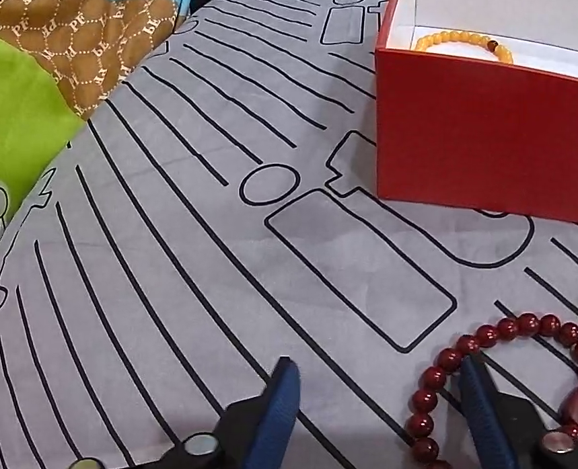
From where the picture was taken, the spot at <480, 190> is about 14.4 centimetres away.
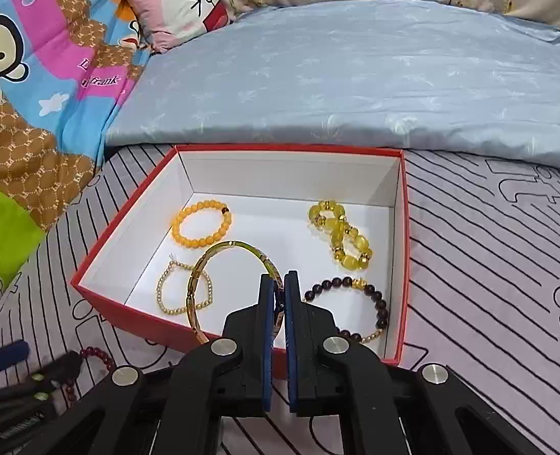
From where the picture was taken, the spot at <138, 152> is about 45.8 centimetres away.
